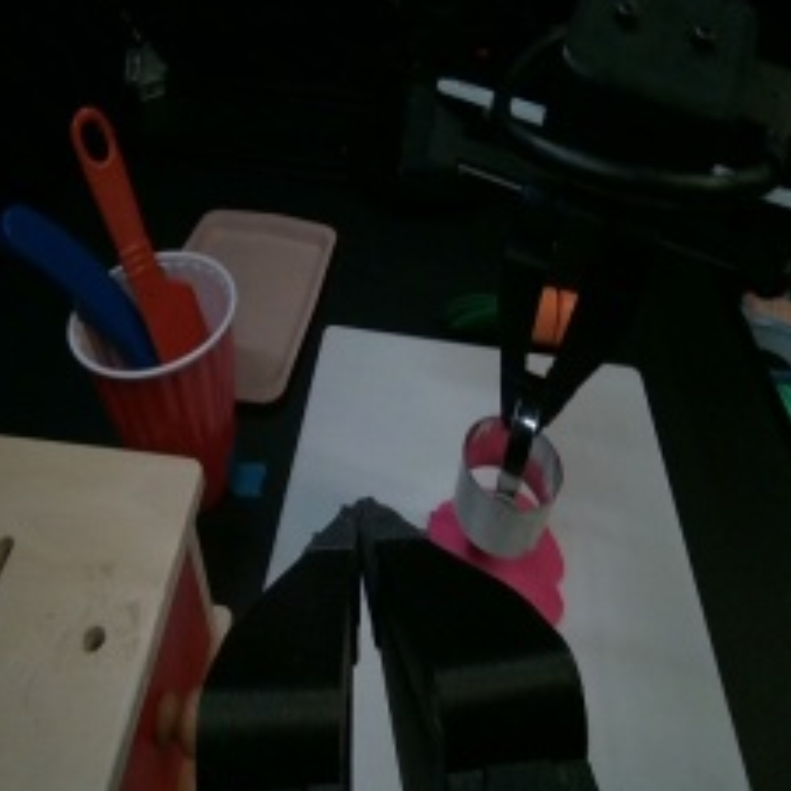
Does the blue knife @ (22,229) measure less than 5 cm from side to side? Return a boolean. true
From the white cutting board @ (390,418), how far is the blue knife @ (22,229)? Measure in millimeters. 254 mm
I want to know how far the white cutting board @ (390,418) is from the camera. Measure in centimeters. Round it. 42 cm
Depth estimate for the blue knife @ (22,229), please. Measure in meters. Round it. 0.28 m
